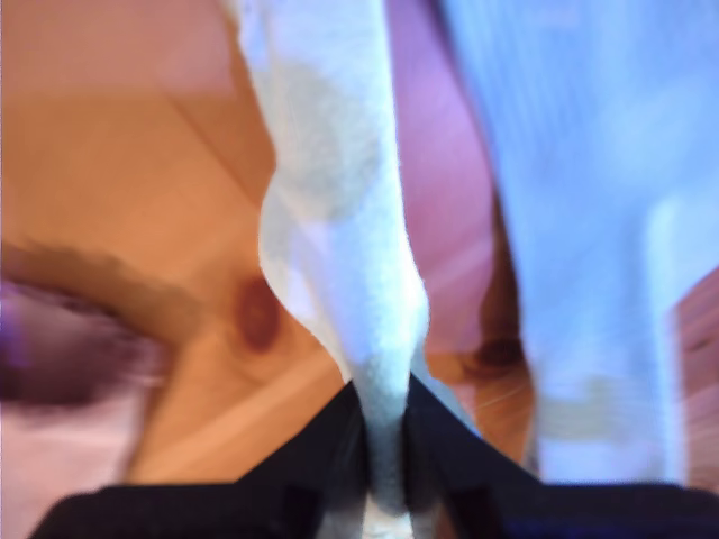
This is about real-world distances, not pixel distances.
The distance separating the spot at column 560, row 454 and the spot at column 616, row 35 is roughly 13 centimetres.
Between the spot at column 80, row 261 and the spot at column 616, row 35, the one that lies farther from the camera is the spot at column 80, row 261.
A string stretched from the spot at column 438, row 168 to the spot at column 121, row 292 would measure 11 centimetres.
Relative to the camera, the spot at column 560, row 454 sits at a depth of 18 centimetres.
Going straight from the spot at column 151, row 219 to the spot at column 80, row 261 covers 3 centimetres.
